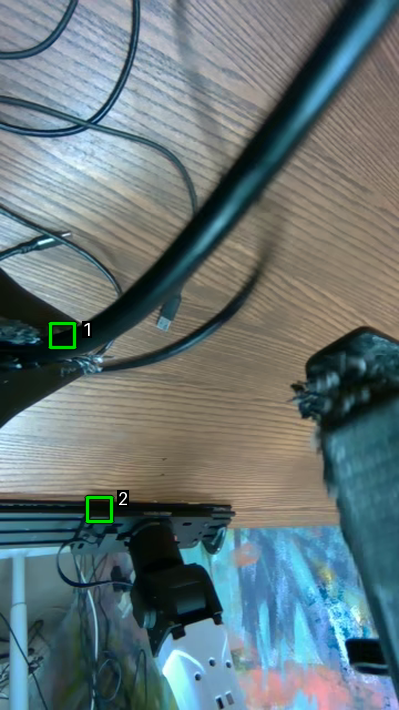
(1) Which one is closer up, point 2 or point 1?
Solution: Point 1
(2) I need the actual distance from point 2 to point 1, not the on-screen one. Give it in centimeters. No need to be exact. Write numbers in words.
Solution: Forty-five centimetres
